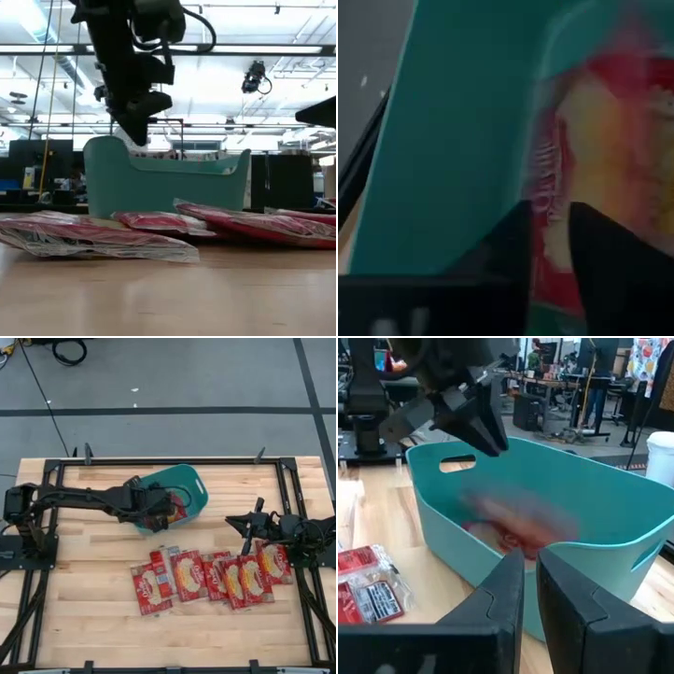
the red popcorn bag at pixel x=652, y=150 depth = 6.9 inches
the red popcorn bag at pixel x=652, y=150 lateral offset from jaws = Right by 2.4 inches
